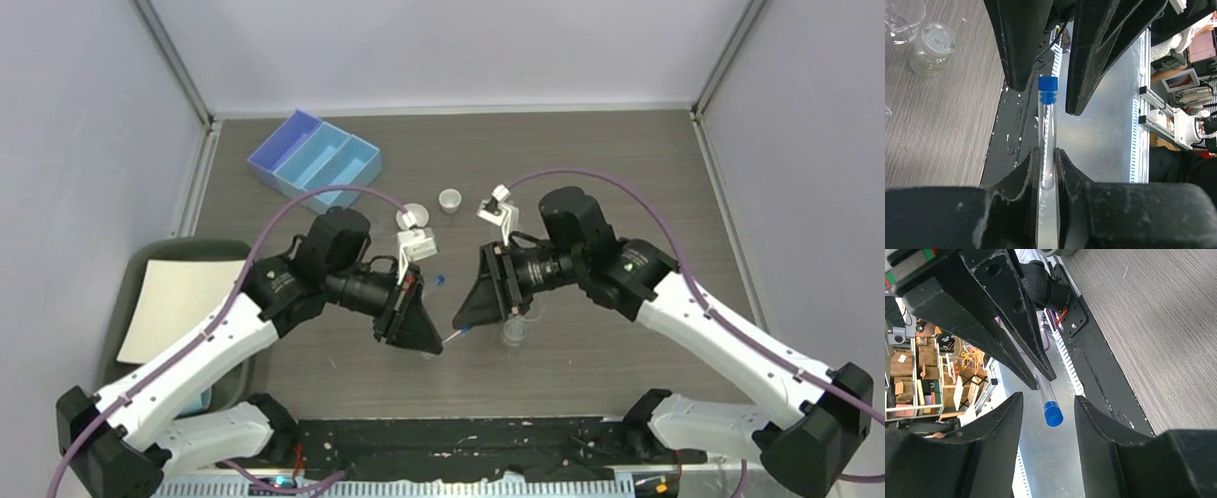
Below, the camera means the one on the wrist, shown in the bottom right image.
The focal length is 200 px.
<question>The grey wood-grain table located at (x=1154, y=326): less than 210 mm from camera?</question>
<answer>no</answer>
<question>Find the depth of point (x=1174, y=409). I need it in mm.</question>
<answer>307</answer>
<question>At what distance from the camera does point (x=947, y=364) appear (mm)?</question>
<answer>3450</answer>
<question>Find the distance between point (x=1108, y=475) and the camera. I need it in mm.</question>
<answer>65</answer>
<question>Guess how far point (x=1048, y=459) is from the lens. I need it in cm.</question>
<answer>56.0</answer>
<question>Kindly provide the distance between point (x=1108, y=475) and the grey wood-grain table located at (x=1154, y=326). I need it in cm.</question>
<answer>32.6</answer>
